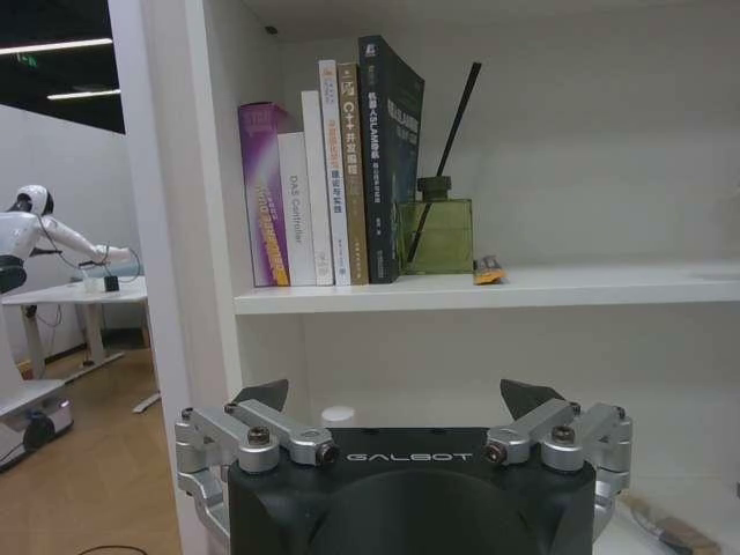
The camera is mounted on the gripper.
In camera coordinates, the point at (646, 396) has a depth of 0.670 metres.
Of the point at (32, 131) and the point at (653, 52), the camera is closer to the point at (653, 52).
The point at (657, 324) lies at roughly 0.651 metres from the camera.
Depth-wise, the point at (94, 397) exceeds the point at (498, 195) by 2.375 metres.
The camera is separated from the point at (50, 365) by 3.631 metres.
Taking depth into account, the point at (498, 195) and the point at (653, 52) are 0.268 metres apart.
